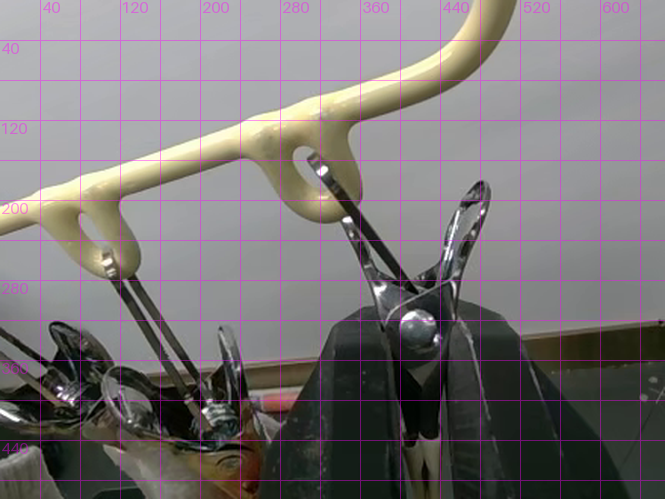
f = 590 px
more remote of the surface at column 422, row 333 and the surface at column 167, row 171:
the surface at column 167, row 171
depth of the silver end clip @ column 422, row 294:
3.6 inches
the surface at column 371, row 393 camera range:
2.8 inches
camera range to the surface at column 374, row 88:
4.2 inches
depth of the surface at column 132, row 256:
5.8 inches
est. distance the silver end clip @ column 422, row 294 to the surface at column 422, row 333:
0.3 inches
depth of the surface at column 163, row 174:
5.1 inches
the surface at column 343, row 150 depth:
4.4 inches
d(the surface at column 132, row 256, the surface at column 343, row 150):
2.5 inches
